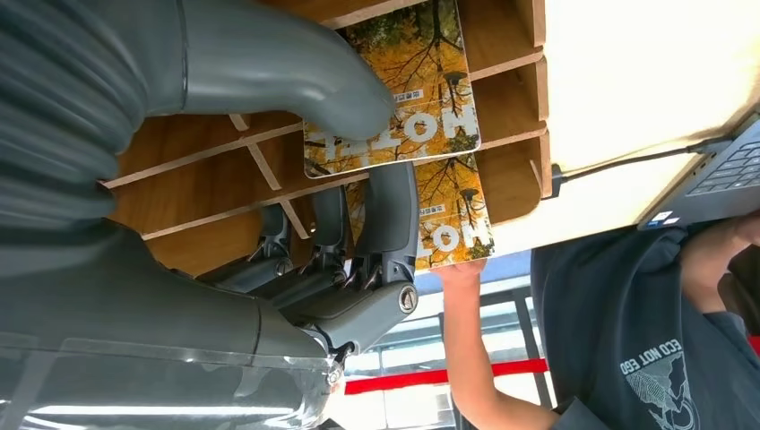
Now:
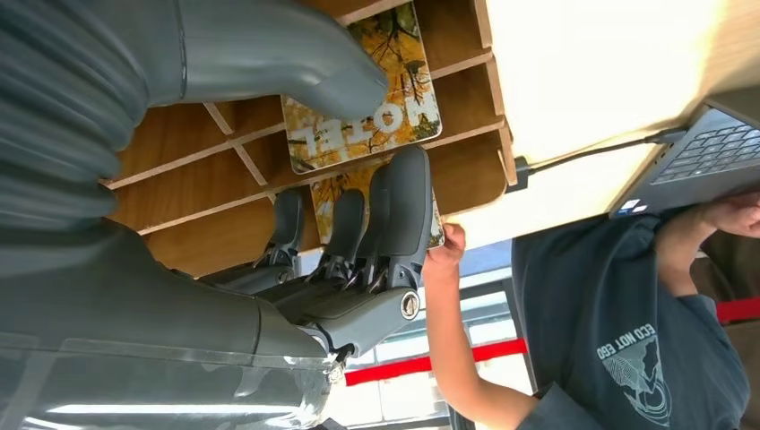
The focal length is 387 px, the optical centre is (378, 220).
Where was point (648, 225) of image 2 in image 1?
[674, 238]
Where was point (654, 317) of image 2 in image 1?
[680, 333]
